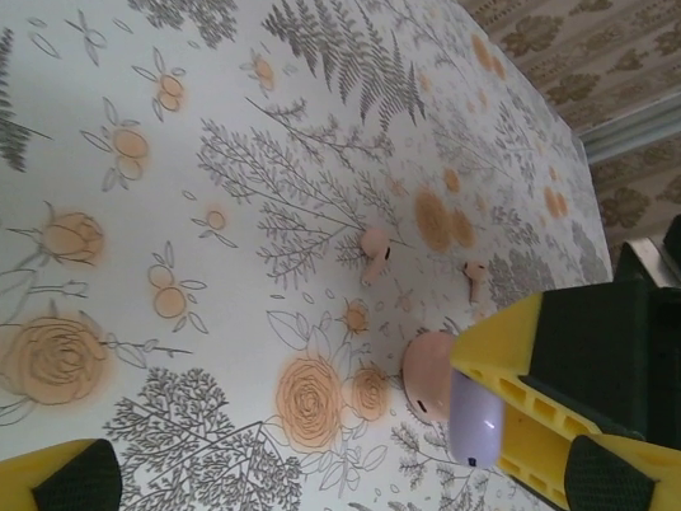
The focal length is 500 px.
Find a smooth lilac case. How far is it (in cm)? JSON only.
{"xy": [475, 408], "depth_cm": 18.4}
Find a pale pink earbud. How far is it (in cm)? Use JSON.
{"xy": [374, 240], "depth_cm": 27.2}
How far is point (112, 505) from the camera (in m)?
0.09
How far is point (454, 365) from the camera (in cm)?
18.9
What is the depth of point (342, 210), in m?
0.27
